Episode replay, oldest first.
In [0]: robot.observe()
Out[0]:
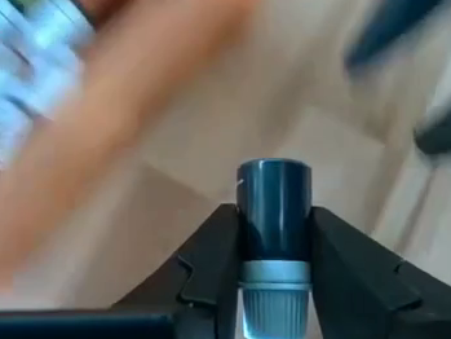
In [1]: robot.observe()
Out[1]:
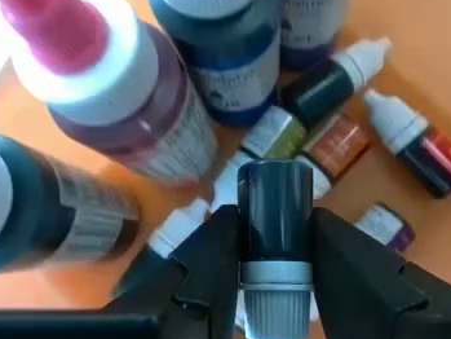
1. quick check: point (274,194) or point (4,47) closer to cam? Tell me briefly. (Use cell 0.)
point (274,194)
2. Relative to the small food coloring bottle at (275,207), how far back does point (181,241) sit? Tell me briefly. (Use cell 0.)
by 53mm
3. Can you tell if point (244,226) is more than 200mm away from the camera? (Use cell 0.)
No
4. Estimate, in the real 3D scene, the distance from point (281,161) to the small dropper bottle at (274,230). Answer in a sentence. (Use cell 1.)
The distance is about 16mm.
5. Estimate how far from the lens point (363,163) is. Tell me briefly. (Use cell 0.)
Roughly 154mm.
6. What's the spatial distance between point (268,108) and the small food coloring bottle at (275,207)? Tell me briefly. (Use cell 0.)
approx 72mm
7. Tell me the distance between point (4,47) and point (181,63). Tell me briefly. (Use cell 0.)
Close to 60mm.
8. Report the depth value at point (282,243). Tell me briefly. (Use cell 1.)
91mm.
